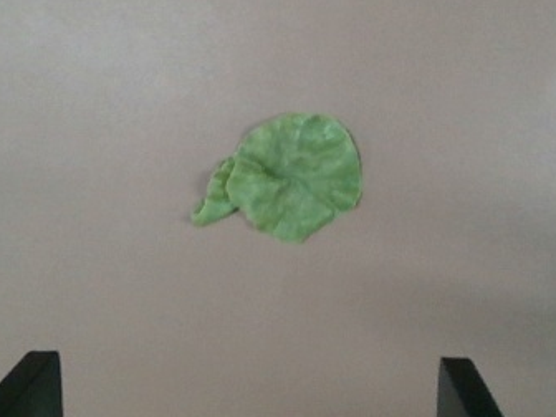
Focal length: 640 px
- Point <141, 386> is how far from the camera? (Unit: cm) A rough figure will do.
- 59 cm.
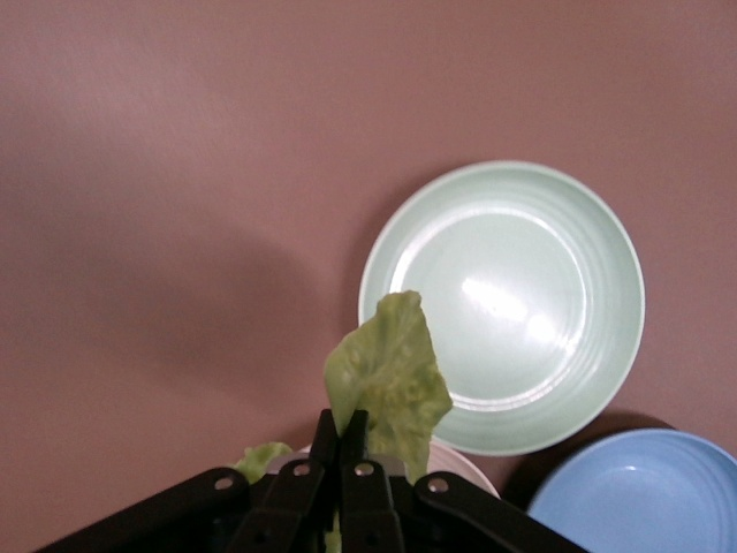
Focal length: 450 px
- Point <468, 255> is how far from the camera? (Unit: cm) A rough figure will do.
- 31 cm.
